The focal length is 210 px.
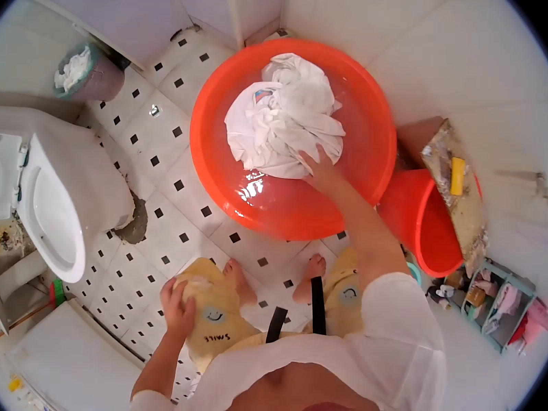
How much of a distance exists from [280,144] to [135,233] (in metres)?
0.72

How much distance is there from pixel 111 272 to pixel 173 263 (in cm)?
42.7

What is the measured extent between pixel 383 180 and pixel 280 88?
0.46m

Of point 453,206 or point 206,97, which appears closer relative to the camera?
point 453,206

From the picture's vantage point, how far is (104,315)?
0.87 m

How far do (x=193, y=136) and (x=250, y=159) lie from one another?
0.20 meters

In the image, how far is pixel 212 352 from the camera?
1.335 feet

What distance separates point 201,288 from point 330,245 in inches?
23.20

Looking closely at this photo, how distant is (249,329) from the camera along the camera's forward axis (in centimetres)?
47.2

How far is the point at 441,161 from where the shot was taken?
0.41 meters

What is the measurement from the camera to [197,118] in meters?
0.58

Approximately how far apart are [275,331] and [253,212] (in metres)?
0.42

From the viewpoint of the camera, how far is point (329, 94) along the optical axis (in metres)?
0.61

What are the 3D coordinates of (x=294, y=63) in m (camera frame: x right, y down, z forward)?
(0.076, -0.475, 0.588)

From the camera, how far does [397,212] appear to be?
606 millimetres

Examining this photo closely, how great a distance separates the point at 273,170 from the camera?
66.1cm

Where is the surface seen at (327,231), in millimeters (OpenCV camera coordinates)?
(199, 95, 764)

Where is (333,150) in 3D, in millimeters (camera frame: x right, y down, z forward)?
(197, -183, 663)

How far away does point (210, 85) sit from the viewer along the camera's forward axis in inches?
22.36
